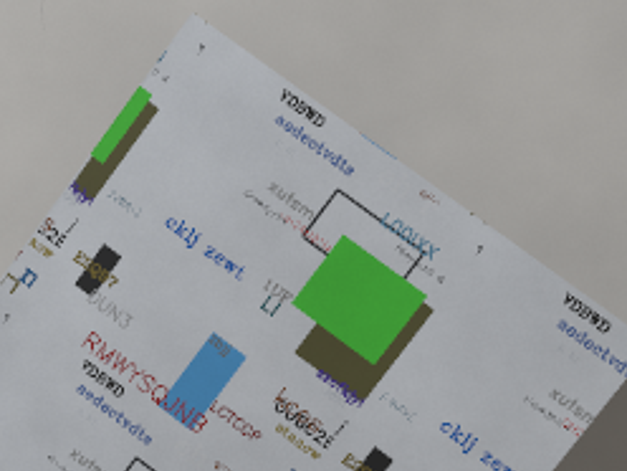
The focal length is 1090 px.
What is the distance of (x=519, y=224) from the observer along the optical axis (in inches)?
13.67

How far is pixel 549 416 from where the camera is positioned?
324 millimetres

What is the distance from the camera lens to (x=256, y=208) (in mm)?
322

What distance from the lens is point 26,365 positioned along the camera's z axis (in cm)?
31.9

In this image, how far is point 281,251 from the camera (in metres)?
0.322

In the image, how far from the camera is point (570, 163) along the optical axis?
0.348 metres

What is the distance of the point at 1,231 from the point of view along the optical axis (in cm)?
34.2

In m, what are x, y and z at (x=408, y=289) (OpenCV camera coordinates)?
(0.027, 0.016, 0.323)

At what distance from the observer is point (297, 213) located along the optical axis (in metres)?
0.322

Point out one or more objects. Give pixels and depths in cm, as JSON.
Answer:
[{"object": "book", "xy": [218, 424], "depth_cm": 32.1}]
